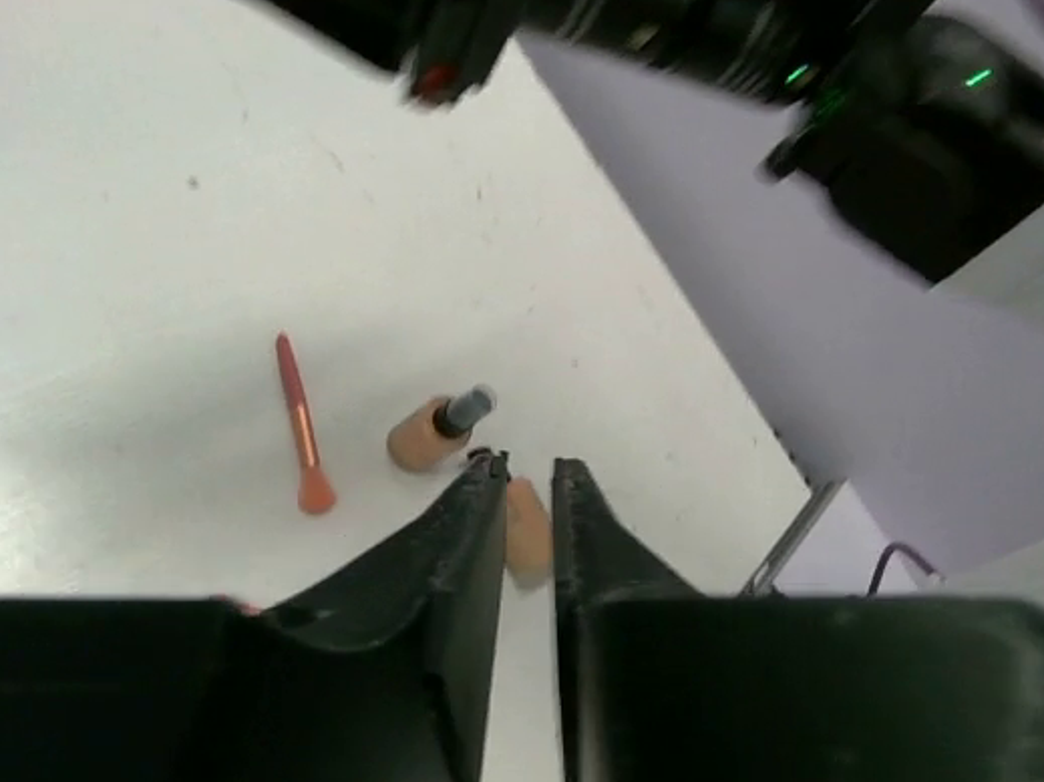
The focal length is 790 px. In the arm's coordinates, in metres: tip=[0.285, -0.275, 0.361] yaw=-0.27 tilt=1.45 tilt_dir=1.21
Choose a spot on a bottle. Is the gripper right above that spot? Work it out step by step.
Bottle: pixel (435, 429)
Where the gripper would land: (132, 700)
Offset right in the image: about 0.124 m
Offset up in the image: about 0.166 m
Image right, in the arm's axes = (cos(yaw), sin(yaw)) = (cos(-0.27), sin(-0.27)) = (0.964, -0.267)
Image up, in the arm's axes = (-sin(yaw), cos(yaw)) = (0.267, 0.964)
Move = offset right * image right + offset up * image up = 0.124 * (0.964, -0.267) + 0.166 * (0.267, 0.964) = (0.164, 0.127) m
Target = tip + move = (0.285, -0.275) + (0.164, 0.127) = (0.449, -0.148) m
Length of the move = sqrt(0.164^2 + 0.127^2) = 0.207 m
Lined up (within 0.02 m)? 0.207 >= 0.02, so no
